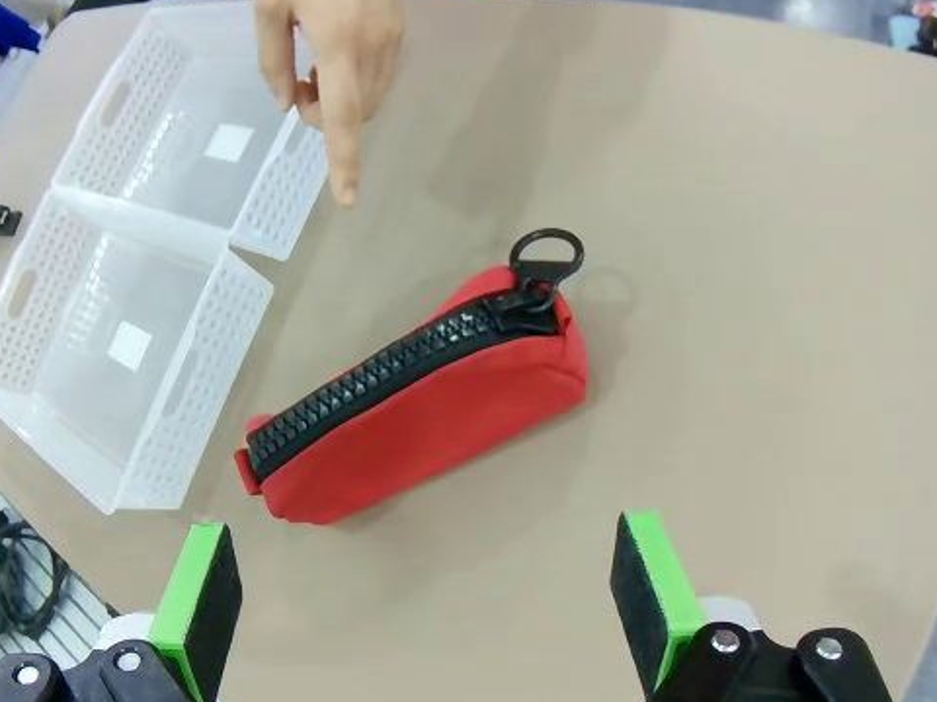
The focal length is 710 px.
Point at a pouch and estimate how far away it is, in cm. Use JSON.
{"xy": [426, 390], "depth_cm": 36.1}
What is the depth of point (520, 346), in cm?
35.4
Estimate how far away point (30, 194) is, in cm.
79.8
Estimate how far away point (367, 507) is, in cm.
45.4
